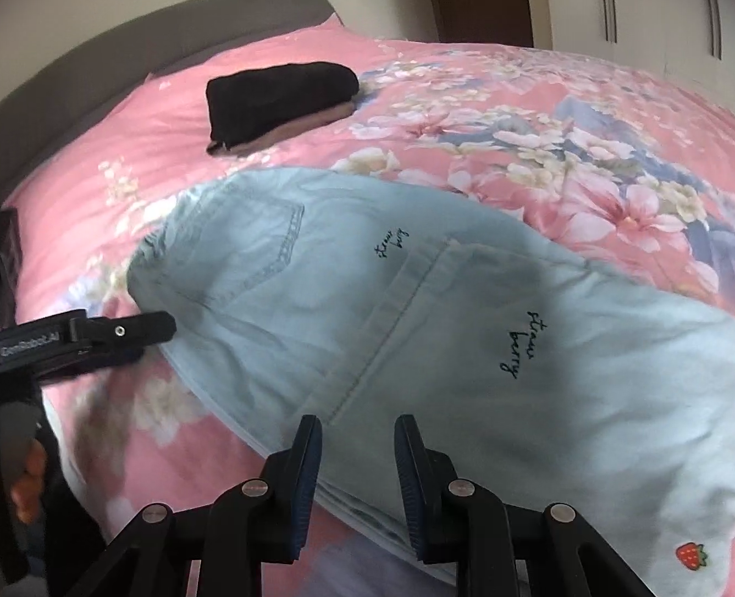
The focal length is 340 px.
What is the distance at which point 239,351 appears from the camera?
0.19 meters

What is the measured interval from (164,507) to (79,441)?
0.20 meters

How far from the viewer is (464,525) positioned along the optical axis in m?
0.06

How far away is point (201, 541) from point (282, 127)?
21.48 inches

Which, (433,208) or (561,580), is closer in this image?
(561,580)

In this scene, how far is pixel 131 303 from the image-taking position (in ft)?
0.86

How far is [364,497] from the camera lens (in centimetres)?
11.8

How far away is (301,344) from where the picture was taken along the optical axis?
0.18 meters

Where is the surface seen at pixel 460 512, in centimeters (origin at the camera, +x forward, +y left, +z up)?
(6.5, -2.2, -4.9)

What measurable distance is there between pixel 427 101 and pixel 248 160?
28.1cm

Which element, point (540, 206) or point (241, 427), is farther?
point (540, 206)

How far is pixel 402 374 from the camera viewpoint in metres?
0.16

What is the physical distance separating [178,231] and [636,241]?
0.39 m

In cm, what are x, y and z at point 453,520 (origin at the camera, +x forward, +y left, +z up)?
(6.4, -2.0, -5.0)

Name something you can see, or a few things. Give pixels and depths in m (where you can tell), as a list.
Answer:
- pants (471, 358): 0.153 m
- grey headboard (86, 55)

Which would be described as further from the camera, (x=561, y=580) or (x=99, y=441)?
(x=99, y=441)

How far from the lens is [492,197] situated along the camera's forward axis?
0.829ft

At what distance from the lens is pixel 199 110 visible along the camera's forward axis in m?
0.60
